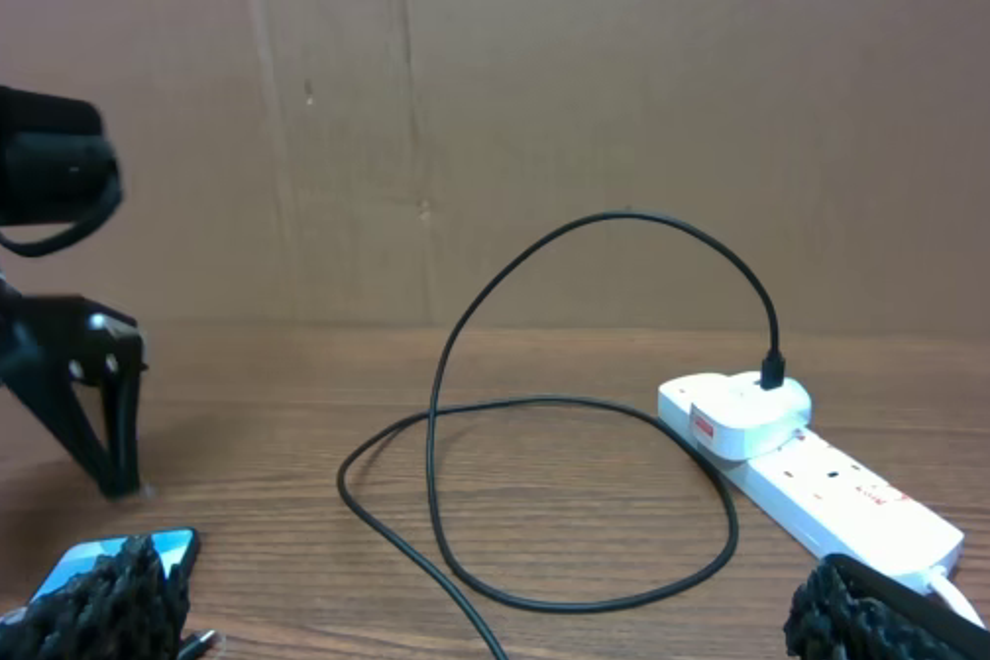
Query: How much lateral travel brings the tool tip in line with the phone? (Unit: cm) Tell me briefly.
Result: 19.0 centimetres to the left, approximately.
Query: fingertips to the phone, forward component along the tool axis only? (Unit: cm) Tell me briefly.
Result: 21.3 centimetres ahead.
